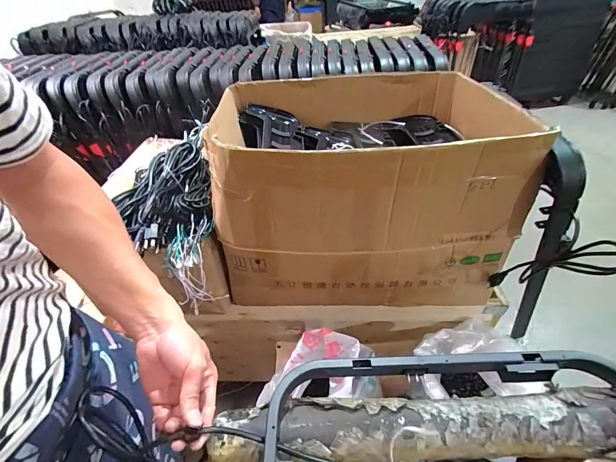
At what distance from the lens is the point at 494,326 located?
88.4 centimetres

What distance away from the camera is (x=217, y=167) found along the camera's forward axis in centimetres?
57.5

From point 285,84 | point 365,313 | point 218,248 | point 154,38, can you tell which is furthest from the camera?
point 154,38

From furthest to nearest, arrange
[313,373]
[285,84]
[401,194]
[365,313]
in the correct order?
[285,84] > [365,313] > [401,194] > [313,373]

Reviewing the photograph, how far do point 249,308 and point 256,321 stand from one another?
75 mm

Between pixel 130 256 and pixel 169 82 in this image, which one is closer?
pixel 130 256

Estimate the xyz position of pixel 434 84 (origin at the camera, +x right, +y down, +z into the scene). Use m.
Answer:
(0.392, -0.456, 0.968)

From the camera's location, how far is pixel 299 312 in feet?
2.884

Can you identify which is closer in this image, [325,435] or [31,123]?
[31,123]

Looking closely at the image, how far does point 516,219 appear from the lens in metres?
0.670

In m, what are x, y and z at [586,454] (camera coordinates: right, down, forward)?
(0.354, 0.285, 0.396)

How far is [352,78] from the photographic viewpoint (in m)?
1.022

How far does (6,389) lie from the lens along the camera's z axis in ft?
0.900

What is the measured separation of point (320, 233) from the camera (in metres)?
0.637

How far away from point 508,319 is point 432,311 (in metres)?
0.210

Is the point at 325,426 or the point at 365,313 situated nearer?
the point at 325,426

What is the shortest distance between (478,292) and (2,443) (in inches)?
33.99

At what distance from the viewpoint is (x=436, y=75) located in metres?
0.959

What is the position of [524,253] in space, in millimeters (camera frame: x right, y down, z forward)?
(490, 52, 706)

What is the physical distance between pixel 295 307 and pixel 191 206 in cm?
38.6

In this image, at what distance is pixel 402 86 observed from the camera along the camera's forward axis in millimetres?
1031

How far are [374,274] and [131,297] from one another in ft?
1.648

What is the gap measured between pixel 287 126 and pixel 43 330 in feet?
2.684
